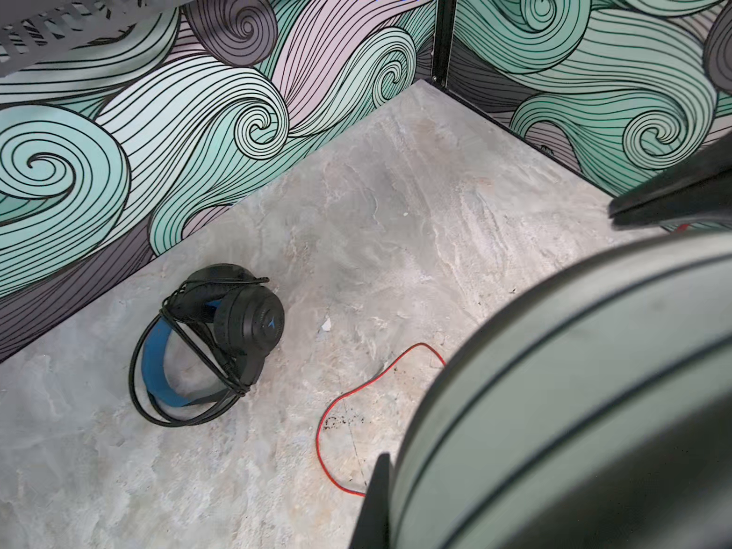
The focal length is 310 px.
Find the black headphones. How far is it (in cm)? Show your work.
Position in the image: (222, 297)
Opposite edges: (156, 316), (256, 380)
Size in pixels = √((256 − 156)² + (380 − 316)²) = 119 px
Real size ≈ 17.6 cm
Depth = focal length × real size / size in pixels = 310 × 17.6 / 119 = 45.8 cm
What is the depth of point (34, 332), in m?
0.514
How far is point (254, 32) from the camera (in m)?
0.492
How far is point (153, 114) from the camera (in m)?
0.463
